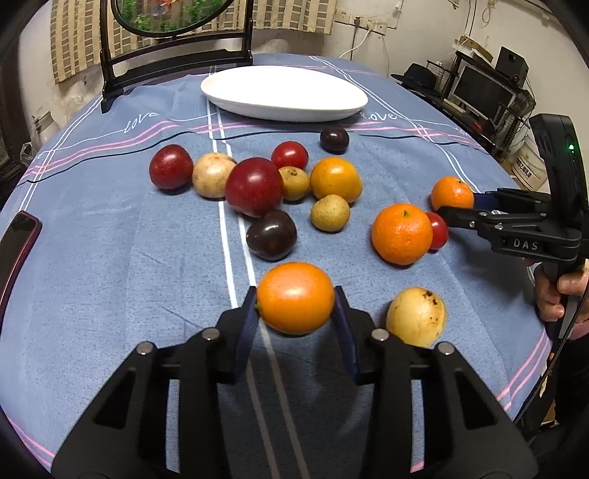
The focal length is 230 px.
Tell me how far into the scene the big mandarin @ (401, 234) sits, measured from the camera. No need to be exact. 131 mm
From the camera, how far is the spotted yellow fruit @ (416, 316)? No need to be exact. 96 mm
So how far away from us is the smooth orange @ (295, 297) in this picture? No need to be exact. 97 mm
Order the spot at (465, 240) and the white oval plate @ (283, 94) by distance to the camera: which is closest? the spot at (465, 240)
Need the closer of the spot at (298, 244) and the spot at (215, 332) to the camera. the spot at (215, 332)
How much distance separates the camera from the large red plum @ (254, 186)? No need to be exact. 136 mm
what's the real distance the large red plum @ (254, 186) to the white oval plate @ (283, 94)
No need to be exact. 265 mm
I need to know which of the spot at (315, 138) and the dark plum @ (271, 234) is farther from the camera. the spot at (315, 138)
